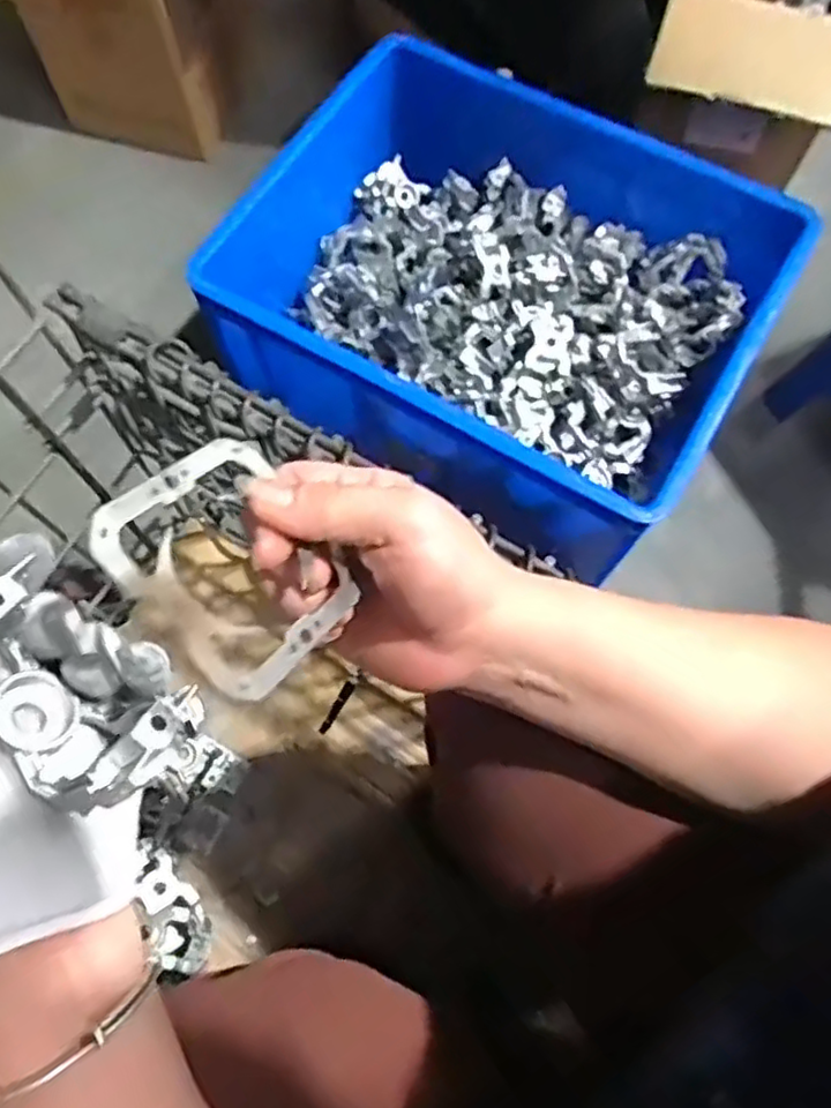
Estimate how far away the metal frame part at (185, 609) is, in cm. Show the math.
Opposite edges: (139, 484), (297, 667)
True size ≈ 8.0 cm
Apparent size = sqrt((297 - 139)^2 + (667 - 484)^2) = 242 px
Focal length ≈ 760 px
Distance = focal length * true size / apparent size = 760 * 8.0 / 242 = 25.1 cm
